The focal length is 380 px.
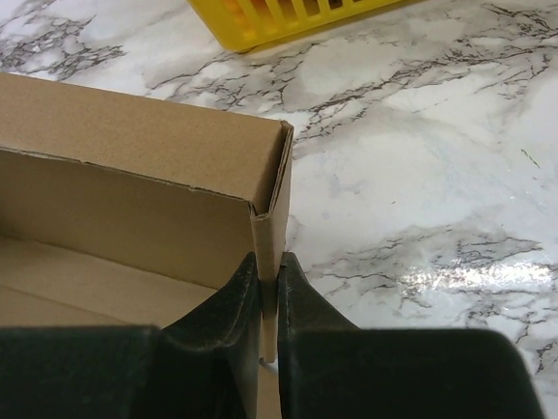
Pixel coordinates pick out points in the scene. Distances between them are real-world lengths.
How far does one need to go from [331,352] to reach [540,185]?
0.209 metres

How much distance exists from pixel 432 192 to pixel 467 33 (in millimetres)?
108

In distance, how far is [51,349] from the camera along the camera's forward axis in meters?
0.034

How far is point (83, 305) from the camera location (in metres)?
0.216

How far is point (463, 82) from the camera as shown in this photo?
22.2cm

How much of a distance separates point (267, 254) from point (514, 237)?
14.3cm

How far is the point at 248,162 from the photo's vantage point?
10.2 cm

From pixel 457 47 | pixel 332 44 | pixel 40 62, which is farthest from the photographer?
pixel 40 62

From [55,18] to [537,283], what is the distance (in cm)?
40.6

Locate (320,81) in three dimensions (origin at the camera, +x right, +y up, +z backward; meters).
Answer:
(0.027, 0.083, -0.246)

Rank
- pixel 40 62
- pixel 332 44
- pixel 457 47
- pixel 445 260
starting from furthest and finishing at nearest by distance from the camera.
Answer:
pixel 40 62 → pixel 332 44 → pixel 457 47 → pixel 445 260

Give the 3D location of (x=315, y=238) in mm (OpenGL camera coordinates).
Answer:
(21, -17, -215)

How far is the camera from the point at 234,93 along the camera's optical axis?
0.259 meters

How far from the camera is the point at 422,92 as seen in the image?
0.226 metres

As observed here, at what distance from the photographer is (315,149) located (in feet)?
0.760

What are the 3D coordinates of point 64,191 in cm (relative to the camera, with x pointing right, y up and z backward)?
(-9.9, 0.8, -17.6)

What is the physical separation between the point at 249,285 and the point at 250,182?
32 mm

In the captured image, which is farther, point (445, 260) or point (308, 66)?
point (308, 66)

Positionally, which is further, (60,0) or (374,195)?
(60,0)

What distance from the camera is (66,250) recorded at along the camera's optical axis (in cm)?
23.1

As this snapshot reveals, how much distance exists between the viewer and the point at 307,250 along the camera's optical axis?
214mm

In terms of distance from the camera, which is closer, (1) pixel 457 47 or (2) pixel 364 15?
(1) pixel 457 47
